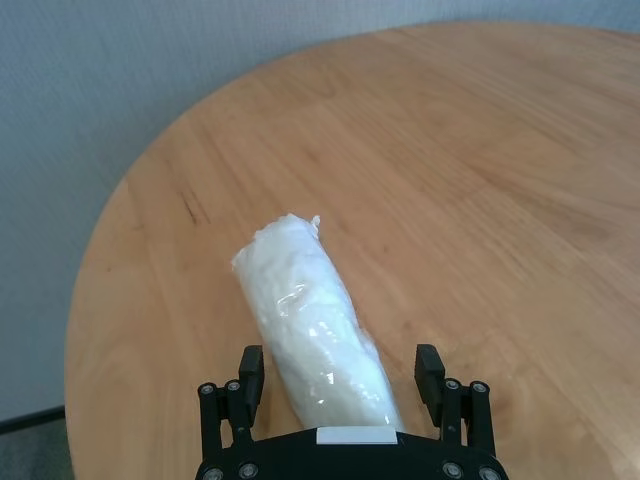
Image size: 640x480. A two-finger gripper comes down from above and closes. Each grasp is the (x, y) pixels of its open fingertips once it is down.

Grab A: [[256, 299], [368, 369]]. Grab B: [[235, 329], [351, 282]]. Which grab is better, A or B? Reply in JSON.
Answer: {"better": "B", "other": "too_narrow"}

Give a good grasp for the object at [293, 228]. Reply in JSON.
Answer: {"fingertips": [[242, 353], [369, 306]]}

